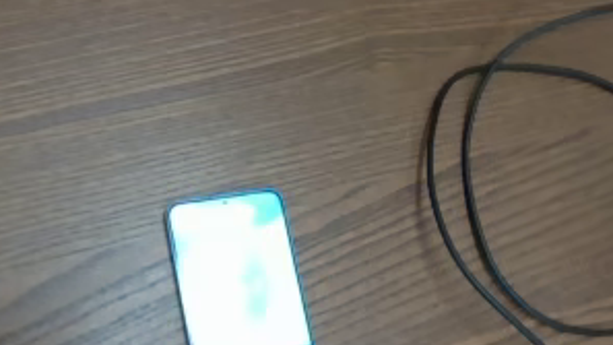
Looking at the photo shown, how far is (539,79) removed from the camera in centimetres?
53.8

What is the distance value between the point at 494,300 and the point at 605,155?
15.8 centimetres

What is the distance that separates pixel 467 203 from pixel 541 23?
168mm

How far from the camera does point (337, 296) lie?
430 mm

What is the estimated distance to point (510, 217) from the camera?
0.492 m

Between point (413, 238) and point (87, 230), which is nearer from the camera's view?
point (87, 230)

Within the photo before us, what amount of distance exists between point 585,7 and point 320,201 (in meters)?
0.288

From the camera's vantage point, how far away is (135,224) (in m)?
0.401

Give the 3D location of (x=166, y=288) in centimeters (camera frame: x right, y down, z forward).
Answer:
(-8.5, 7.0, 39.5)

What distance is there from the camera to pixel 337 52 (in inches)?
19.14

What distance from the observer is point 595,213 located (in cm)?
51.7

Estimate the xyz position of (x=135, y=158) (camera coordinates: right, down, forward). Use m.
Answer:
(-0.107, -0.009, 0.414)

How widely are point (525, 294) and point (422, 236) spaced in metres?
0.085

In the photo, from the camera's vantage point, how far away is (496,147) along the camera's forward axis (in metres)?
0.506

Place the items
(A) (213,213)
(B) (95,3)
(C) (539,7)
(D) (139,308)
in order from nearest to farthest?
(D) (139,308)
(A) (213,213)
(B) (95,3)
(C) (539,7)

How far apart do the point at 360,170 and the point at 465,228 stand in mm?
85

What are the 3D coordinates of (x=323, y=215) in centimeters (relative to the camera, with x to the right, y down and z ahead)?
(1.0, 2.9, 44.4)

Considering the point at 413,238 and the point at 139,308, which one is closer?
the point at 139,308

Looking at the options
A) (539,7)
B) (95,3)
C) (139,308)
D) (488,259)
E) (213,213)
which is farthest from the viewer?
(539,7)

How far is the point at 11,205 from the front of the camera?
38.0cm

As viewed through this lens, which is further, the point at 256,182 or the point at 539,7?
the point at 539,7

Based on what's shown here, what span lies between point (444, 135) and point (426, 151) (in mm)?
21

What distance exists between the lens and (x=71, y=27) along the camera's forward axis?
427 mm
